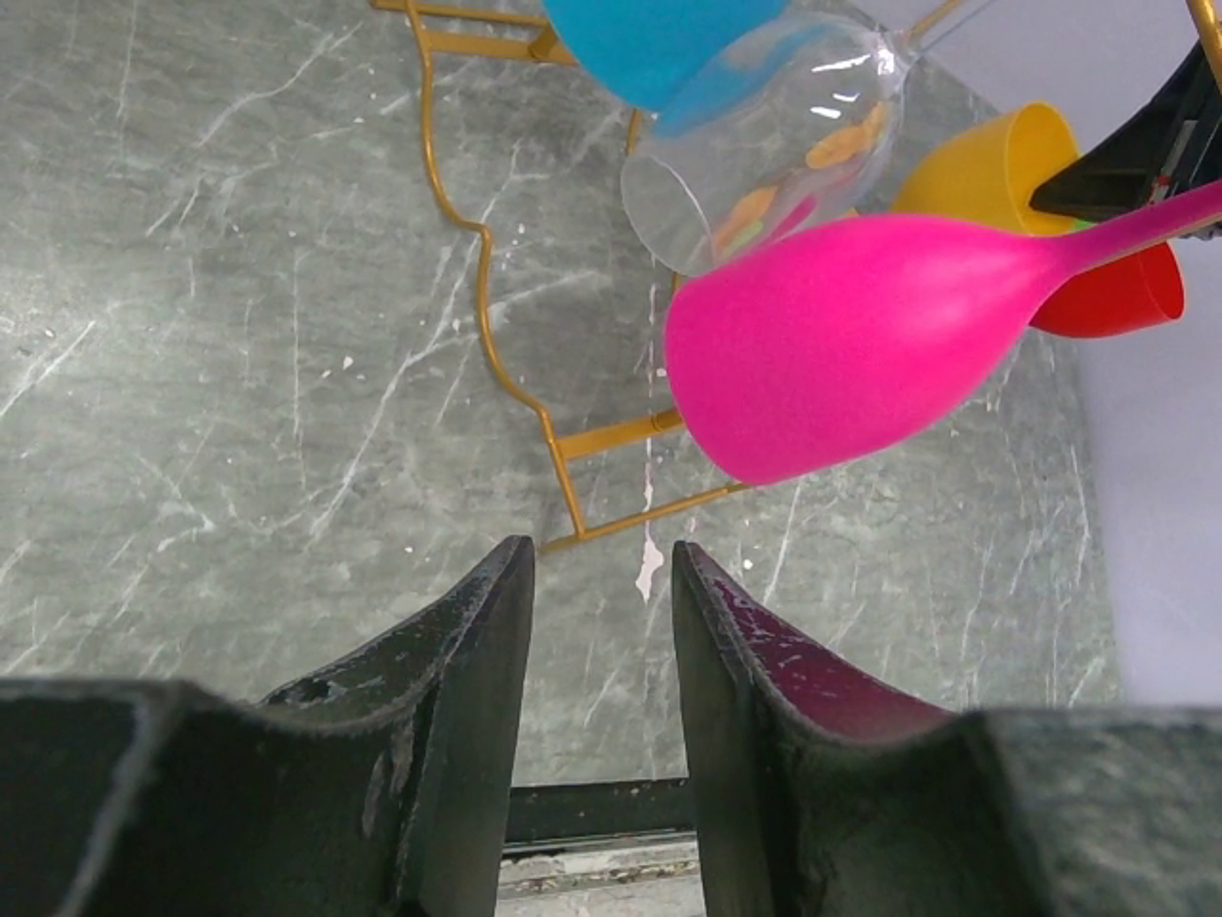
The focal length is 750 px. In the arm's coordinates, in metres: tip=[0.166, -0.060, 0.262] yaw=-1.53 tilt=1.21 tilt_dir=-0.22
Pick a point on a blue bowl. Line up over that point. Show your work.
Blue bowl: pixel (642, 48)
Where the gripper would land: (323, 618)
Offset right in the picture ~ 0.036 m
Offset up in the picture ~ 0.177 m
Picture right, in the arm's axes = (cos(yaw), sin(yaw)) = (cos(-1.53), sin(-1.53)) = (0.041, -0.999)
Picture up, in the arm's axes = (-sin(yaw), cos(yaw)) = (0.999, 0.041)
Move = offset right * picture right + offset up * picture up = 0.036 * (0.041, -0.999) + 0.177 * (0.999, 0.041) = (0.178, -0.029) m
Target = tip + move = (0.166, -0.060) + (0.178, -0.029) = (0.344, -0.089) m
Length of the move = sqrt(0.178**2 + (-0.029)**2) = 0.180 m
Already lined up (within 0.02 m)? 0.180 >= 0.02, so no
